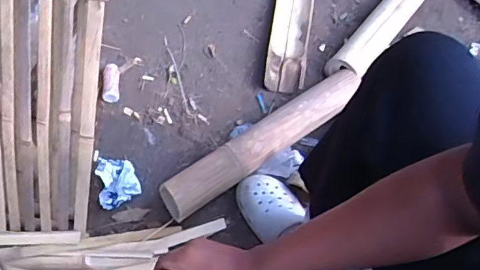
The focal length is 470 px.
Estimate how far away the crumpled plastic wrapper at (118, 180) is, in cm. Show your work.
Edges: (112, 159), (112, 210)
Physical size ≈ 10.6 cm
Apparent size = 210 − 159 = 51 px
Depth = focal length × physical size / apparent size = 470 × 10.6 / 51 = 97.7 cm
